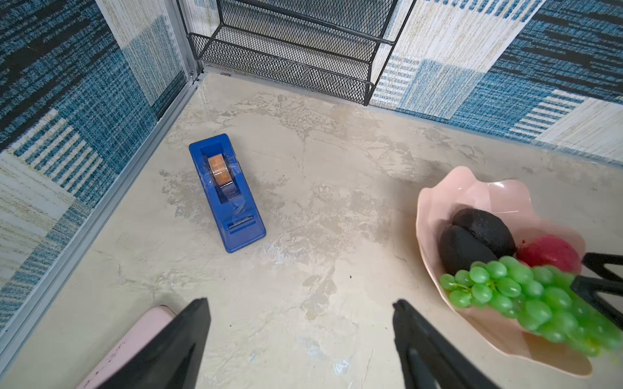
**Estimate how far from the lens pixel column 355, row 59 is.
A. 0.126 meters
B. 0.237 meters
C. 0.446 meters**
C

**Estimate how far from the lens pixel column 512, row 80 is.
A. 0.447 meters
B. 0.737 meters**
A

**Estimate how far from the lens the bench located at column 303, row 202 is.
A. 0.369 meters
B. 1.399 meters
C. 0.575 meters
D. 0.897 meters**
A

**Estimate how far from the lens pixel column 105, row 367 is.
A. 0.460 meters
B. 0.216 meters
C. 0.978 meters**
B

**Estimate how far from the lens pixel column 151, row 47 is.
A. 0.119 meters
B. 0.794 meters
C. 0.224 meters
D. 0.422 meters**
D

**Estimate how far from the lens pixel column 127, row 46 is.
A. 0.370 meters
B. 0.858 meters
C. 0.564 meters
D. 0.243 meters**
A

